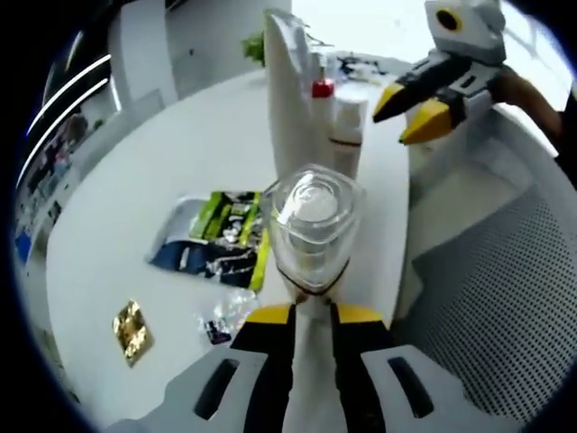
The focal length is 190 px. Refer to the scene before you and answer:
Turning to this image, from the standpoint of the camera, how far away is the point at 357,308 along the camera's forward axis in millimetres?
93

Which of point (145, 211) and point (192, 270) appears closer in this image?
point (192, 270)

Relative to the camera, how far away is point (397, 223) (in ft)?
0.653

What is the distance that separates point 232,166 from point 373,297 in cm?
25.9

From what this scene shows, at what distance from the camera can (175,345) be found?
118 mm

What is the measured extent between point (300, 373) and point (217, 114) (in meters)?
0.606

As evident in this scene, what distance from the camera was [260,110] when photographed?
0.432 metres

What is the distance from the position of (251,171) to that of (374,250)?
193 millimetres

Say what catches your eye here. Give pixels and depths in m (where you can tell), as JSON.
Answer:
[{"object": "tall white tube", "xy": [288, 98], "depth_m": 0.089}, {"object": "short white bottle", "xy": [347, 135], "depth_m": 0.143}, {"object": "clear square cap", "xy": [311, 225]}, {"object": "grey mesh chair", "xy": [505, 298]}, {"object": "round white table", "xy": [161, 153], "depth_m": 0.332}, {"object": "gold packet", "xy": [133, 329]}]

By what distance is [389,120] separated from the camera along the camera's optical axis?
39.1 cm

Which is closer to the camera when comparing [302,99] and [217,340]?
[302,99]

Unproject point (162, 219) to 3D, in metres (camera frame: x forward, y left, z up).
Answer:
(0.209, 0.199, 0.004)

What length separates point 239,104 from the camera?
1.630 ft

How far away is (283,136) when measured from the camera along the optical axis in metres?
0.110

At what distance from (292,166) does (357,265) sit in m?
0.105

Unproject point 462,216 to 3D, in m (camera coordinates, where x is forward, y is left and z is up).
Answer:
(0.186, -0.198, 0.007)

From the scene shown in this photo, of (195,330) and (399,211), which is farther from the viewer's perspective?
(399,211)

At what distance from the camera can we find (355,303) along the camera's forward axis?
0.487 ft
